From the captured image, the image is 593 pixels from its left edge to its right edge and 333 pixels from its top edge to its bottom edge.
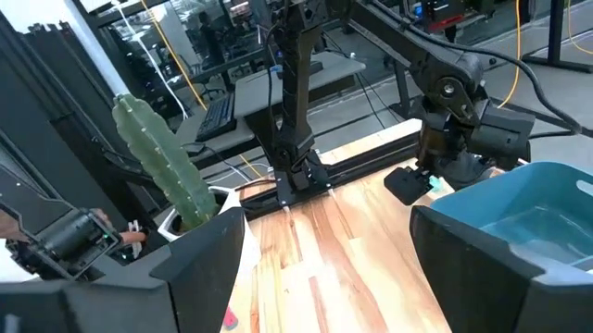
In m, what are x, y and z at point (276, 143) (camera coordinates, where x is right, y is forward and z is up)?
(-0.054, 0.632, 0.048)

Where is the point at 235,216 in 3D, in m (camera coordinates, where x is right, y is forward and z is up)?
(-0.021, 0.096, -0.016)

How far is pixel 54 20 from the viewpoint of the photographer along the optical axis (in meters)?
2.615

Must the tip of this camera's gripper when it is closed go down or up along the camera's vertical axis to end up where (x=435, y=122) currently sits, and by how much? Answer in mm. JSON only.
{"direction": "up", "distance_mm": 83}

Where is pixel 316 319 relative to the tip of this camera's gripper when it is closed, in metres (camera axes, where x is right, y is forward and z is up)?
(0.010, 0.318, -0.201)

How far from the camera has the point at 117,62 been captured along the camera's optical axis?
3085 mm

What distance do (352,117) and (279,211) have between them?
2638 mm

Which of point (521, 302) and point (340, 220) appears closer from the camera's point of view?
point (521, 302)

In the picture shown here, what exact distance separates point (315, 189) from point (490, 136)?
36.5 centimetres

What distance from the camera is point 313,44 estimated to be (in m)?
0.498

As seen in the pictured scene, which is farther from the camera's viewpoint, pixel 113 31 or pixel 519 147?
pixel 113 31

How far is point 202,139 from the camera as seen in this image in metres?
1.089

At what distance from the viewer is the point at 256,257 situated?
22.22 inches

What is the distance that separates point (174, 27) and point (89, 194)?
76.75 inches

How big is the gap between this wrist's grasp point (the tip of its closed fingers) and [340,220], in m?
0.494

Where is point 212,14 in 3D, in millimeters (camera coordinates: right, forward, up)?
(-991, 3290, 1682)

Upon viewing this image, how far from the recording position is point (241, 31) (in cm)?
341.0

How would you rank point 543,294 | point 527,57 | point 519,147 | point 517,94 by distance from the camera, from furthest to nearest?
point 527,57
point 517,94
point 519,147
point 543,294

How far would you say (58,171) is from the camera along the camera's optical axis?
8.011 feet

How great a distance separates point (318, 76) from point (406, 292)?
819 mm

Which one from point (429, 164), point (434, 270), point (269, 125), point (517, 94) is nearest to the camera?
point (434, 270)

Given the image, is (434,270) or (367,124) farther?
(367,124)

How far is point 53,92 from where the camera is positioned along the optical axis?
51.6 centimetres

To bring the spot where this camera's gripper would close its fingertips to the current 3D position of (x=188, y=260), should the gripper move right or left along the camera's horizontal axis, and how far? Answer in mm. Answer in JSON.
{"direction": "left", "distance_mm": 36}

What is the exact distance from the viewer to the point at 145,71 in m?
3.324

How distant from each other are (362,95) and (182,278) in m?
3.701

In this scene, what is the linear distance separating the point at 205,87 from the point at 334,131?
163.1 cm
